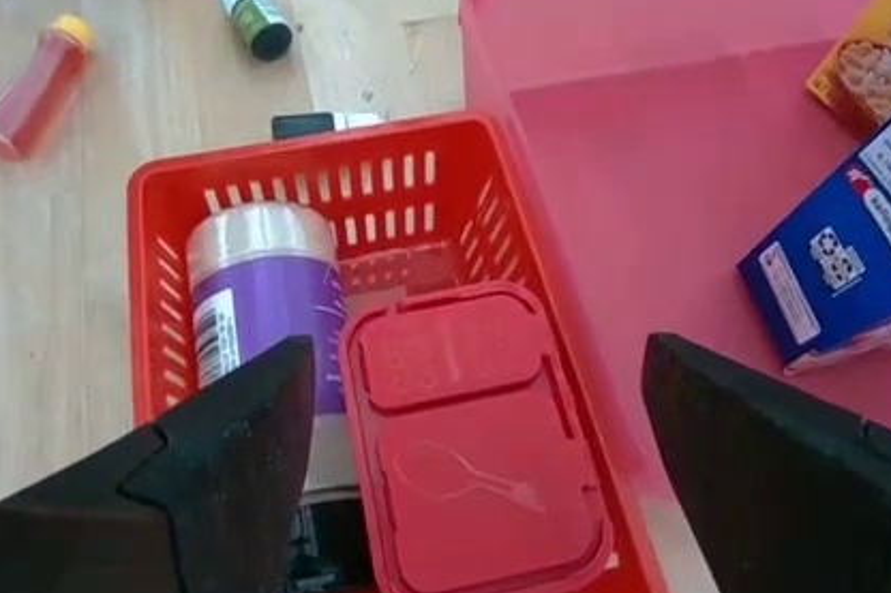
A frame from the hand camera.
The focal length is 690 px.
### Is it the red bottle or the purple-labelled jar that is closer to the gripper's fingertips?
The purple-labelled jar.

### which one's closer to the fingertips, the pink tray at (647, 35) or the red basket at (410, 183)?
The red basket.

